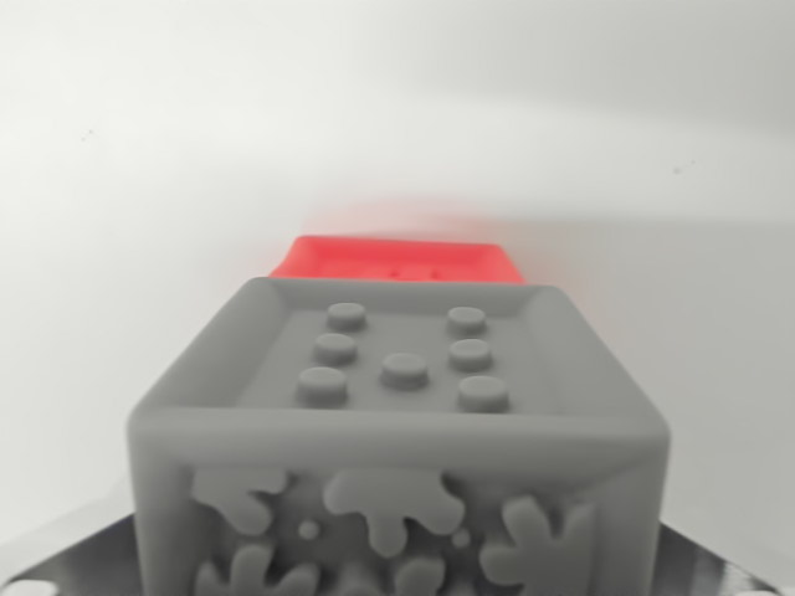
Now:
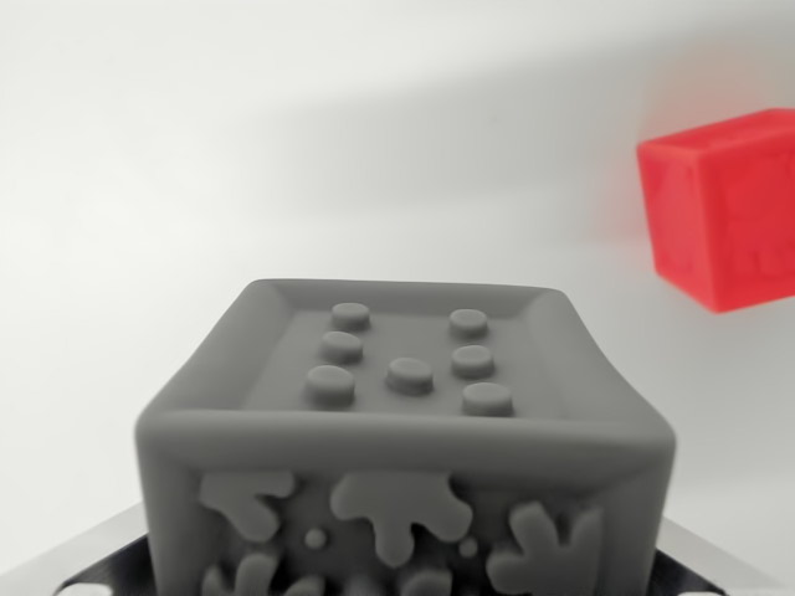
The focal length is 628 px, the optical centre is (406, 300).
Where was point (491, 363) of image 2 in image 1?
moved
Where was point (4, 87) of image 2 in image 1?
out of view
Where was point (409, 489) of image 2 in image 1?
moved
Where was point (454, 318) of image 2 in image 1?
moved
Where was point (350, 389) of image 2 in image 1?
moved
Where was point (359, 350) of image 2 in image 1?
moved
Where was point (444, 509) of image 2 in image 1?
moved
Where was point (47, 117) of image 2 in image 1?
out of view
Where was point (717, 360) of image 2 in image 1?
hidden
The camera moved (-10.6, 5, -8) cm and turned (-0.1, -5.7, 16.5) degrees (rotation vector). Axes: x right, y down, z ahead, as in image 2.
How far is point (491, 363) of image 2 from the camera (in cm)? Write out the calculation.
Match in image 1: it moved, so can't triangulate
Estimated depth ≈ 8.5 cm
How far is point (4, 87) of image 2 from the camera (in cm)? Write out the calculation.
Match in image 1: out of view, so can't triangulate
Estimated depth ≈ 24.3 cm
